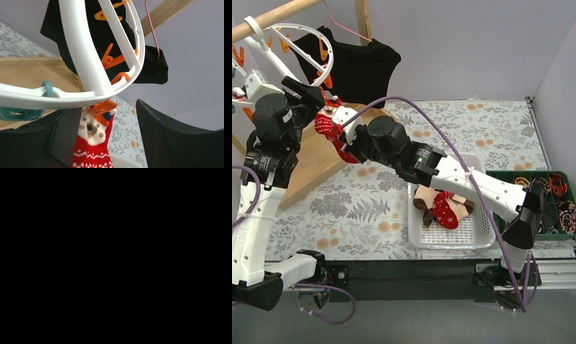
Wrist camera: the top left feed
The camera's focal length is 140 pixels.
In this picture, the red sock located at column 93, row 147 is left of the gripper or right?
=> left
